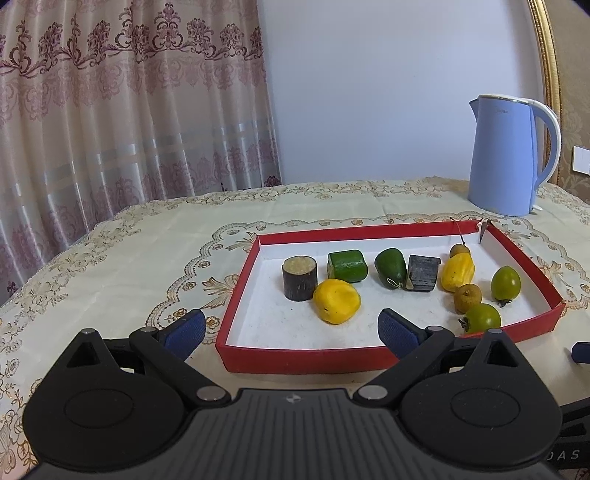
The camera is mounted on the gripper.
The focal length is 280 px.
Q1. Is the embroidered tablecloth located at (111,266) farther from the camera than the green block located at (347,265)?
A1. Yes.

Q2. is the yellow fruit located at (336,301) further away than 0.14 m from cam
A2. Yes.

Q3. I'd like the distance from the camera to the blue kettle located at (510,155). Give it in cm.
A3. Roughly 38.0 cm.

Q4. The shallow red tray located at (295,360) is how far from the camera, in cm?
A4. Roughly 18.5 cm.

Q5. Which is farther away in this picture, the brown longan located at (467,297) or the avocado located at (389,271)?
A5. The avocado.

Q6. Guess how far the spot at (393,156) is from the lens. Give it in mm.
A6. Roughly 1172 mm.

